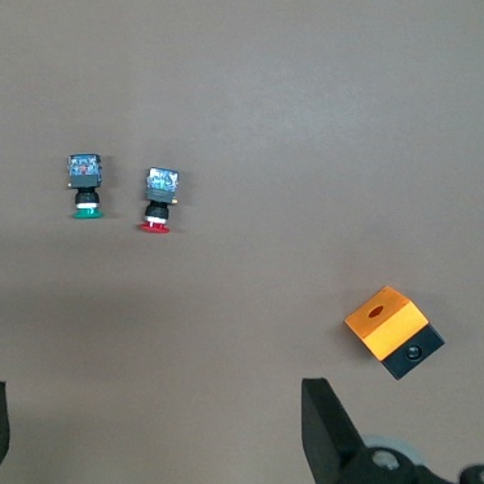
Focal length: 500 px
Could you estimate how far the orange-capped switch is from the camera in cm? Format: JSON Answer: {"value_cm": 57}
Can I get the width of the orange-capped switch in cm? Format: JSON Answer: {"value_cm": 9}
